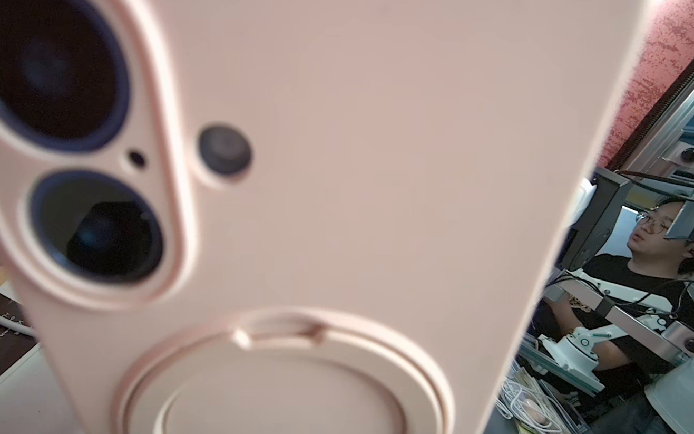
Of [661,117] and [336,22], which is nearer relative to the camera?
[336,22]

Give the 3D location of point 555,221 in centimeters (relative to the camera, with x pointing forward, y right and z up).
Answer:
(5.0, 2.6, -0.1)

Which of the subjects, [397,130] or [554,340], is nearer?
[397,130]

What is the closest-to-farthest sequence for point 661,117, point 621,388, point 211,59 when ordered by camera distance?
point 211,59 < point 661,117 < point 621,388

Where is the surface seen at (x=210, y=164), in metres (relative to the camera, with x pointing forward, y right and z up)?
(0.041, -0.017, 0.006)

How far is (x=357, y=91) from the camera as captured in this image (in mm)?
41

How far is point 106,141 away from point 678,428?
5.662 ft

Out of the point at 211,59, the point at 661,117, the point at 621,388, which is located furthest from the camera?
the point at 621,388

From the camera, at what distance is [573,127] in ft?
0.15

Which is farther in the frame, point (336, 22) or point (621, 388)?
point (621, 388)

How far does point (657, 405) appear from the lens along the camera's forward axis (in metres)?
1.33

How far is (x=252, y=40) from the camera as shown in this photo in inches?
1.47

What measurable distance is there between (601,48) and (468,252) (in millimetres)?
25

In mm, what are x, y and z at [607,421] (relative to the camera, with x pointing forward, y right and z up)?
(1328, 835, -625)

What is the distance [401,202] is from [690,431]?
66.86 inches

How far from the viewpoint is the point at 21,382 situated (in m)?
0.31

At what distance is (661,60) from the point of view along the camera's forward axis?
0.71m

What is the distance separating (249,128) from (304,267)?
0.02m

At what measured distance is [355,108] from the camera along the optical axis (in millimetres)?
41

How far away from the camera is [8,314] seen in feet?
1.11

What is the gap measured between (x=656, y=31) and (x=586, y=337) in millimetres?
984

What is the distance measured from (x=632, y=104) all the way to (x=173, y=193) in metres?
0.89

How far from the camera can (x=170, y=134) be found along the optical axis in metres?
0.04
